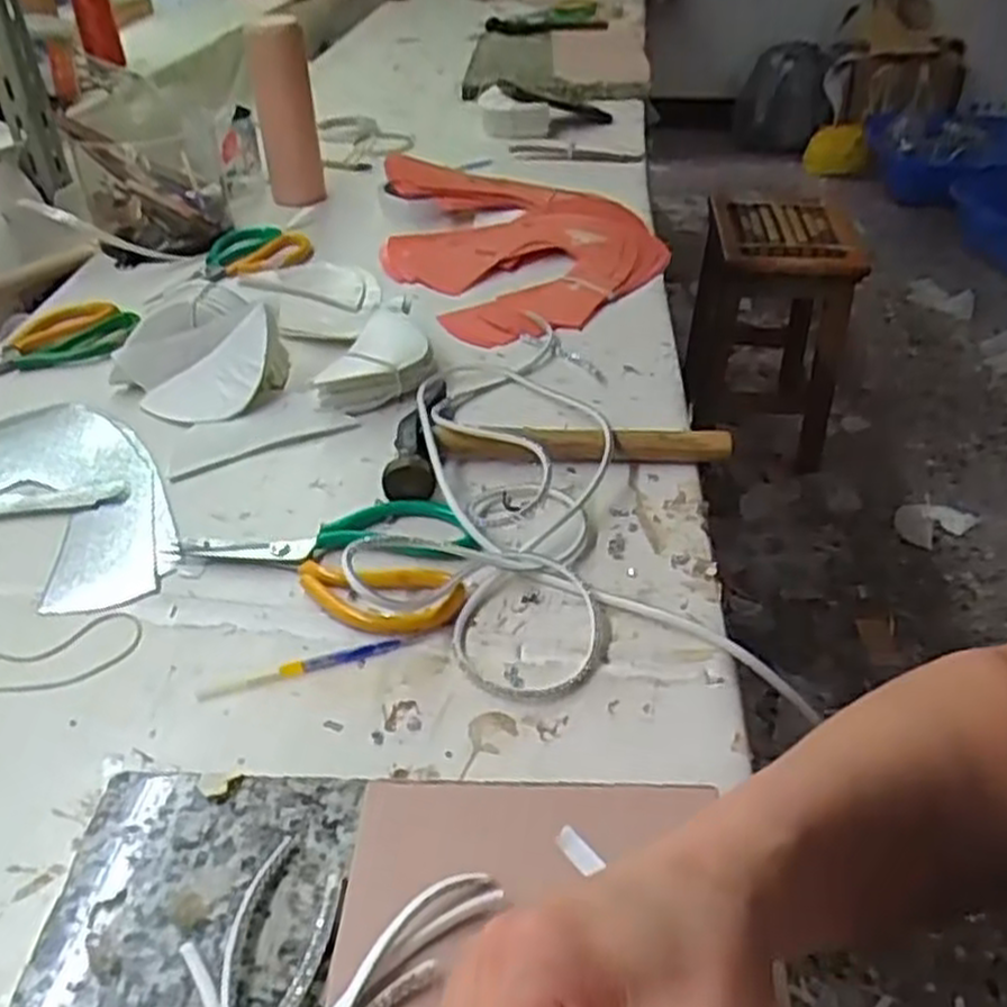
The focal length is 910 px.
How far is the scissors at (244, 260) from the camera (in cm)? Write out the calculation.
Edges: (191, 301), (313, 250)
Physical size across the line of sight ≈ 13.0 cm
Size in the image = √((313 - 191)² + (301 - 250)²) = 132 px
Distance = focal length · physical size / size in the image = 910 · 13.0 / 132 = 89.6 cm
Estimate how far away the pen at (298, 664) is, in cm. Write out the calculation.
Edges: (197, 694), (427, 635)
Physical size across the line of sight ≈ 13.0 cm
Size in the image = √((427 - 197)² + (694 - 635)²) = 237 px
Distance = focal length · physical size / size in the image = 910 · 13.0 / 237 = 49.9 cm
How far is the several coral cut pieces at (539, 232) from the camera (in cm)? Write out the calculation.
Edges: (390, 188), (668, 248)
Physical size across the line of sight ≈ 29.8 cm
Size in the image = √((668 - 390)² + (248 - 188)²) = 284 px
Distance = focal length · physical size / size in the image = 910 · 29.8 / 284 = 95.5 cm
